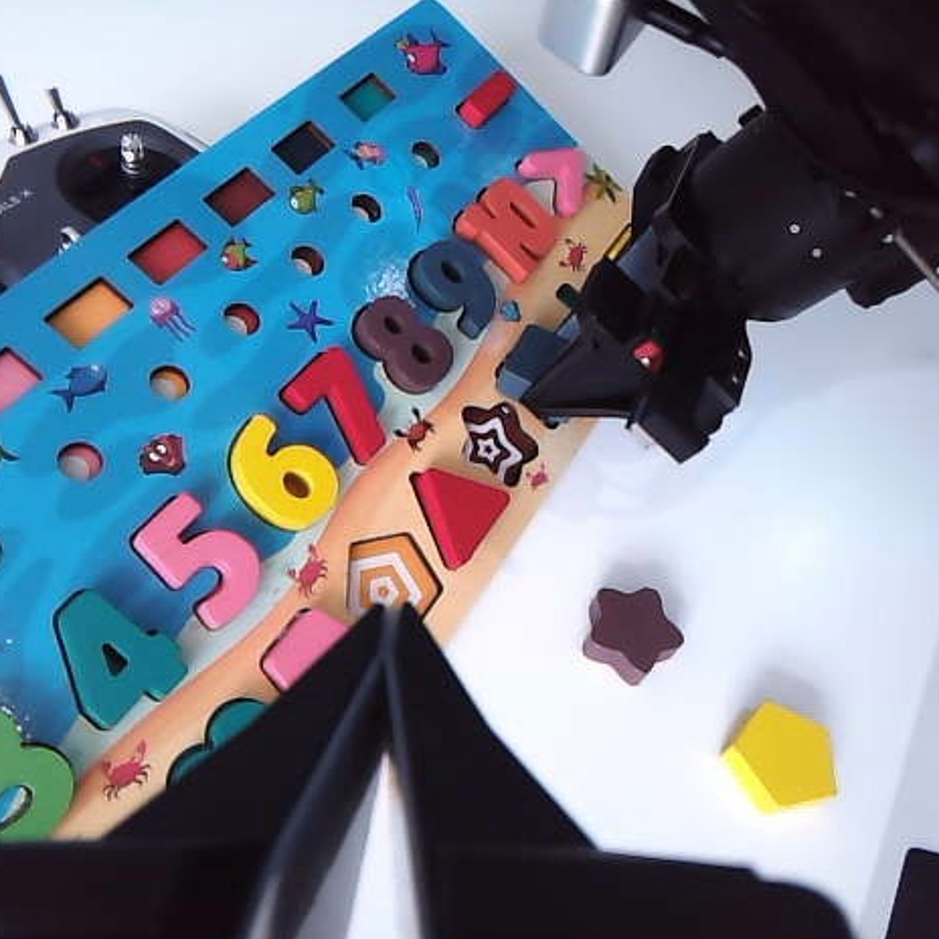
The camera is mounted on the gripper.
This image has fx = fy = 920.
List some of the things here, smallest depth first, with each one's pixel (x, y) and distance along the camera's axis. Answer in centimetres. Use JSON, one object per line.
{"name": "pink number five", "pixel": [160, 543], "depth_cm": 26.4}
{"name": "yellow pentagon block", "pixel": [782, 757], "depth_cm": 29.7}
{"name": "brown star block", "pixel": [630, 632], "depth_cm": 31.1}
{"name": "red triangle block", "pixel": [460, 513], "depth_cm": 31.3}
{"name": "brown star block", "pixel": [496, 440], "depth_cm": 34.3}

